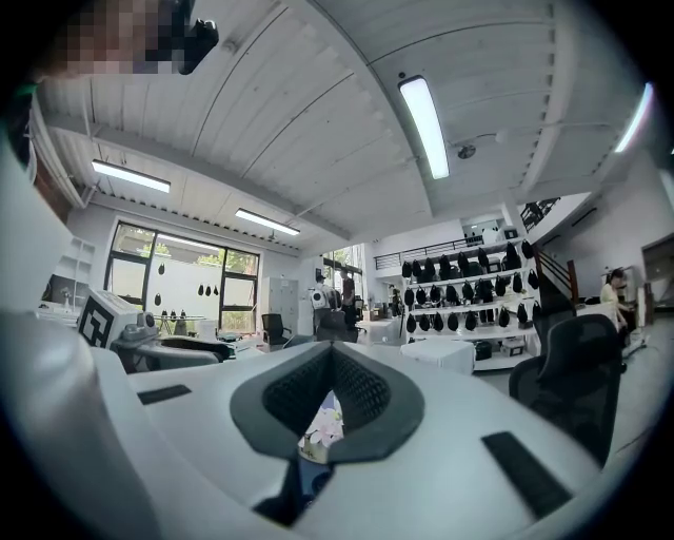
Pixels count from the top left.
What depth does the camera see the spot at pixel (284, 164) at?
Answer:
1.76 m or so.
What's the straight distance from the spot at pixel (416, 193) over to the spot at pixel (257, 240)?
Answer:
~3.78 m
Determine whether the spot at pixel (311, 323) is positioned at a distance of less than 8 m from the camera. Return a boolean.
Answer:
true
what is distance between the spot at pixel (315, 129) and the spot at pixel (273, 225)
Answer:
My estimate is 1.63 m.
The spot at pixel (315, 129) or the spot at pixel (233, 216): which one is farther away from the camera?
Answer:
It's the spot at pixel (233, 216).
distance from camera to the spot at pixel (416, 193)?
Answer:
The depth is 2.32 m.
